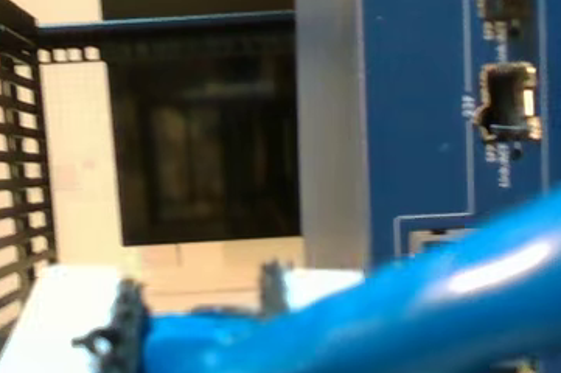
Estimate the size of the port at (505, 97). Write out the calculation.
True span ≈ 1.5 cm
Opposite edges: (503, 64), (508, 140)
Apparent span = √((508 - 503)² + (140 - 64)²) = 76 px
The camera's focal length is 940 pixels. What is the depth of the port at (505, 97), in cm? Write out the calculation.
Distance from the camera = focal length × true span / apparent span = 940 × 1.5 / 76 = 18.6 cm
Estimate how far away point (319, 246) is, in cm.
32.0
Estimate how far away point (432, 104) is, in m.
0.198
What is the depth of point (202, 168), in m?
2.365
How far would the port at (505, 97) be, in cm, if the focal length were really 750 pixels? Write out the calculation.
Distance from the camera = focal length × true span / apparent span = 750 × 1.5 / 76 = 14.8 cm
